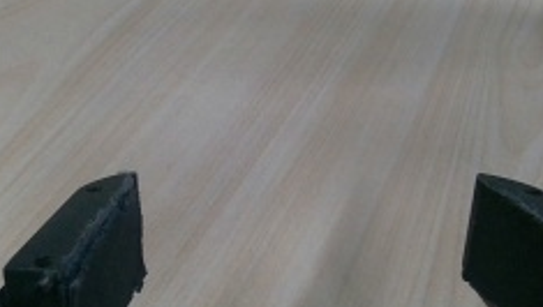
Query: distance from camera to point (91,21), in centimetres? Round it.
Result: About 20 centimeters.
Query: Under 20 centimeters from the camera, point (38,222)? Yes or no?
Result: Yes.
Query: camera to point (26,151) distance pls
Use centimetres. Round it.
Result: About 16 centimeters.
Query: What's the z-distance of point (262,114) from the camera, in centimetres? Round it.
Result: About 18 centimeters.
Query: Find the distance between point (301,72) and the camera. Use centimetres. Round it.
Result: About 20 centimeters.
